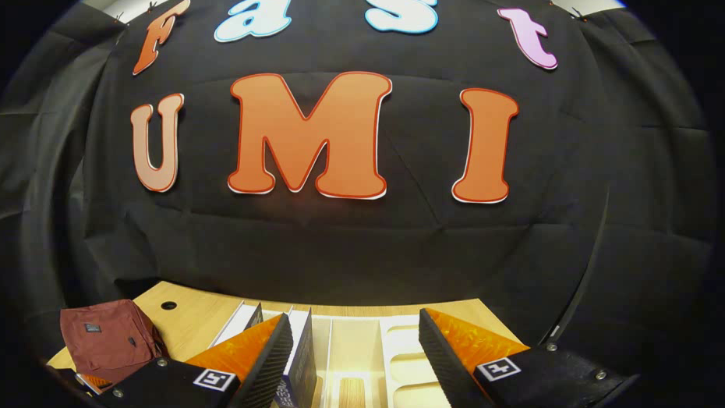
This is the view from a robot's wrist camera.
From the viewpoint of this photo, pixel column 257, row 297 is 0.664 meters away.
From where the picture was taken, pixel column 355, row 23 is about 0.438 meters away.
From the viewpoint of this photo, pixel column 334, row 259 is 0.596 meters away.
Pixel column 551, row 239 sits 0.589 meters from the camera.
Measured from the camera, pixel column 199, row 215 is 0.555 meters away.
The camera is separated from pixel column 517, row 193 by 0.543 meters.
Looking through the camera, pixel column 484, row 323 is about 0.579 meters away.
